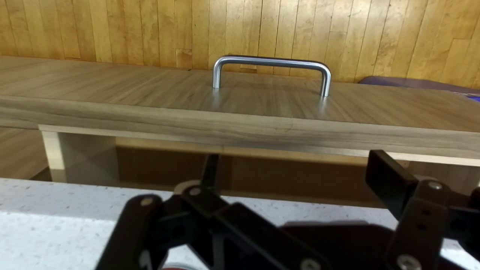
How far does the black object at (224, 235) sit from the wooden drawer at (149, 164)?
26.1 cm.
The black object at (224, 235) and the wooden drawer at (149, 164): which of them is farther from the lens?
The wooden drawer.
